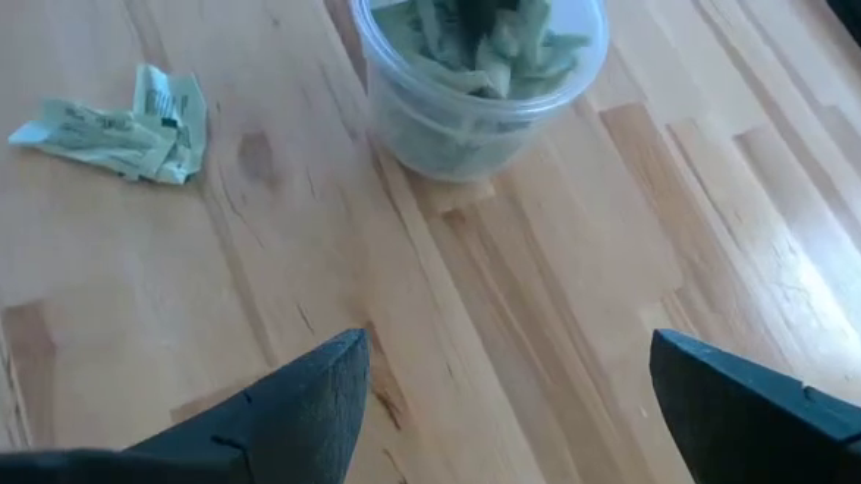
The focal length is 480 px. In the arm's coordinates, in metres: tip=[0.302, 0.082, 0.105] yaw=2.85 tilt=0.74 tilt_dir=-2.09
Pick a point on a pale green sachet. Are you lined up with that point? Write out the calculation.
Pale green sachet: at (122, 141)
Going straight down, the gripper lands at: (443, 396)
Gap right in the image ≈ -0.152 m
Gap up in the image ≈ 0.108 m
Image right, in the arm's axes = (cos(yaw), sin(yaw)) = (cos(2.85), sin(2.85)) = (-0.958, 0.287)
Image up, in the arm's axes = (-sin(yaw), cos(yaw)) = (-0.287, -0.958)
Move = gap right · image right + gap up · image up = -0.152 · (-0.958, 0.287) + 0.108 · (-0.287, -0.958) = (0.115, -0.147) m
Target = tip + move = (0.302, 0.082) + (0.115, -0.147) = (0.417, -0.065) m
Length of the move = √(0.115² + (-0.147)²) = 0.187 m
Lined up (within 0.02 m)? 0.187 ≥ 0.02, so no
